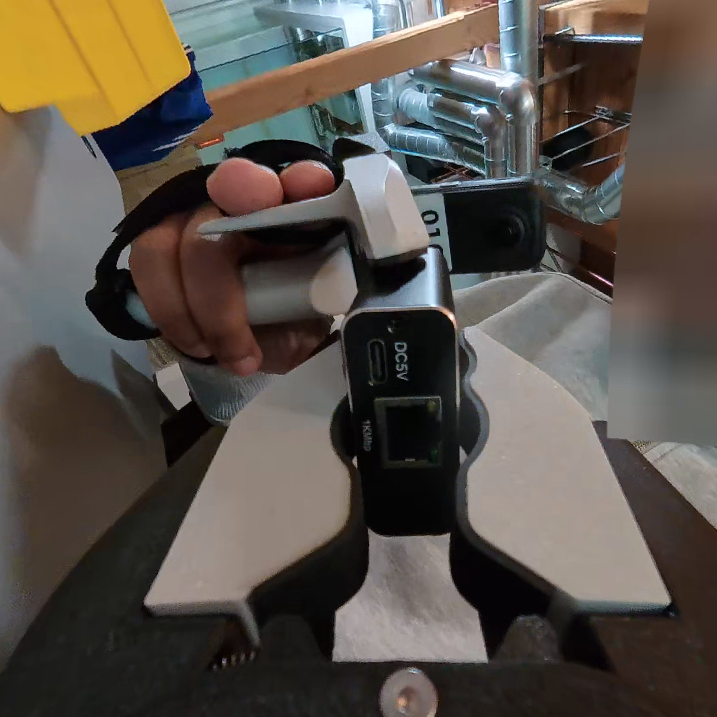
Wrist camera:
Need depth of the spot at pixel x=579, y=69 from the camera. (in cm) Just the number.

315.1

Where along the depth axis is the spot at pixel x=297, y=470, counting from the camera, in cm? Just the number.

8.4

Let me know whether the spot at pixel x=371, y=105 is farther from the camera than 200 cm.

Yes

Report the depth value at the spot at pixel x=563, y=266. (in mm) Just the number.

3395

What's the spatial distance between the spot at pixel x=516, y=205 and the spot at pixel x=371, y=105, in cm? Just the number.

448.7

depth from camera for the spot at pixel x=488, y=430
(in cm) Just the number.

8.9

